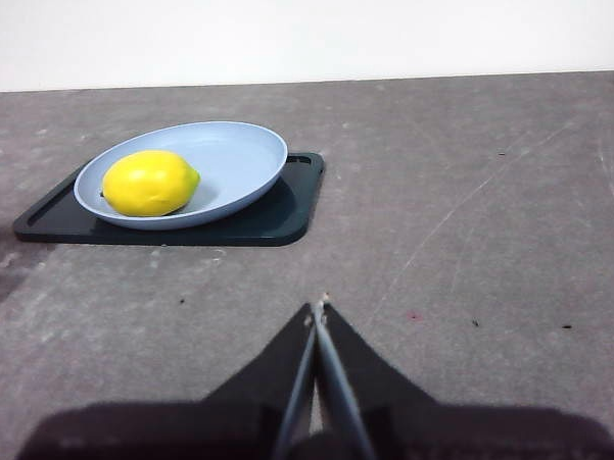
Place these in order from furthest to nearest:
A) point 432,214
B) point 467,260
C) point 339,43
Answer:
1. point 339,43
2. point 432,214
3. point 467,260

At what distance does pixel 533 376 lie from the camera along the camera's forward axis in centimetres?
24.9

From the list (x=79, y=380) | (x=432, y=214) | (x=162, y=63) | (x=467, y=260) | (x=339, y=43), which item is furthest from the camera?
(x=162, y=63)

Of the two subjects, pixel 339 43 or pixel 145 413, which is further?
pixel 339 43

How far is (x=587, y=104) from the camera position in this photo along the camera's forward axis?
1.842 ft

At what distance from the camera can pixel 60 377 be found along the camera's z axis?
0.917ft

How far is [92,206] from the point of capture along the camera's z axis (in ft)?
1.34

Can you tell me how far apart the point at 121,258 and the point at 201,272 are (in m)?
0.08

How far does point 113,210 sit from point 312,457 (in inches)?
14.80

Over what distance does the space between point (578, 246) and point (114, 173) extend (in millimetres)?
366

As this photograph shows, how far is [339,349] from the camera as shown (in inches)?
3.92

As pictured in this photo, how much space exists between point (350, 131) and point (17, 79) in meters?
0.66

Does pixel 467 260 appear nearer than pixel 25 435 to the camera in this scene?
No

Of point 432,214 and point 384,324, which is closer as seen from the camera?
point 384,324

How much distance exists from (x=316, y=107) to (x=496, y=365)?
0.47 meters

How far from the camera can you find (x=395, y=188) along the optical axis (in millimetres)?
433

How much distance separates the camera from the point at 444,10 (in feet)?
2.19

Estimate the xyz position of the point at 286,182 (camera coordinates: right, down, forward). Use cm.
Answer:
(-2.0, -4.8, 46.0)

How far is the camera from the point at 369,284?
325 millimetres

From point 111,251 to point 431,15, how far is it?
558 millimetres

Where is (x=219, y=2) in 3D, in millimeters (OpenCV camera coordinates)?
(-135, -351, 713)

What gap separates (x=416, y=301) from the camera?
30.6 cm

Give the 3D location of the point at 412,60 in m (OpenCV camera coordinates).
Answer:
(0.164, -0.264, 0.712)
